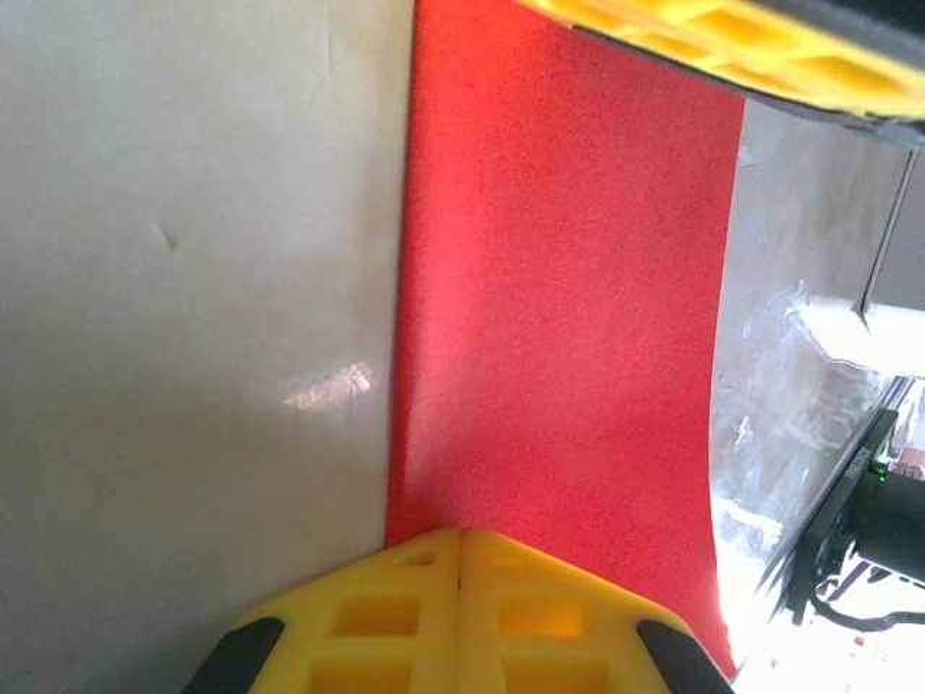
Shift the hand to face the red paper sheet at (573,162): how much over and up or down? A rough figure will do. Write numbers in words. right two centimetres, up six centimetres
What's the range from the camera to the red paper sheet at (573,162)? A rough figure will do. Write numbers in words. nine centimetres
